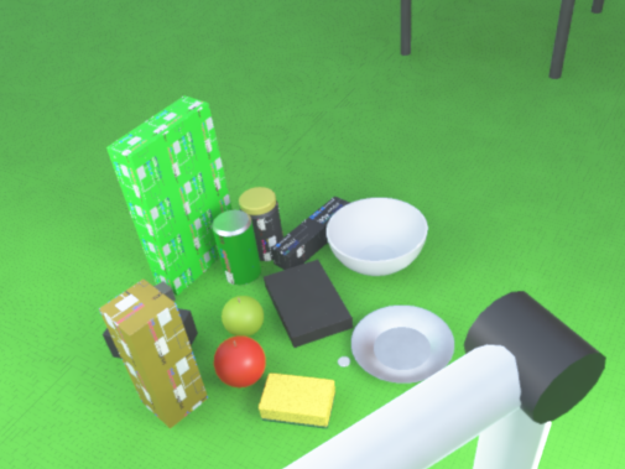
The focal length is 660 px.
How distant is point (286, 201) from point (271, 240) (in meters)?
0.184

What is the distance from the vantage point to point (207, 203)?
1131 millimetres

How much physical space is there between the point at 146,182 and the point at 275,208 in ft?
0.769

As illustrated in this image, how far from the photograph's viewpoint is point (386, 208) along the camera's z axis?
3.914 ft

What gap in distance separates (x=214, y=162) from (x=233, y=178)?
0.940 feet

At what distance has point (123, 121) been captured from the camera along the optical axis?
1.633m

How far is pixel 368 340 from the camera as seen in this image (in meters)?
1.014

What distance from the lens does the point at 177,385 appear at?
903mm

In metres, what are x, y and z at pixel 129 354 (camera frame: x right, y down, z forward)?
(-0.243, 0.159, 0.856)

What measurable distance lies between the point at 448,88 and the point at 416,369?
85.2 cm

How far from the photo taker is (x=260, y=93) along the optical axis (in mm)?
1674

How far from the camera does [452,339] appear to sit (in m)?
0.990

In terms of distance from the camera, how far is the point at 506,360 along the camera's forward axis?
402mm

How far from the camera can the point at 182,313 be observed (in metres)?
1.028

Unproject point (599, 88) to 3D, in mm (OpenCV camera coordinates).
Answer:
(647, -327, 1535)

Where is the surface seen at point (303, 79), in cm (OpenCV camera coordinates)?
(-2.3, -39.0, 170.6)
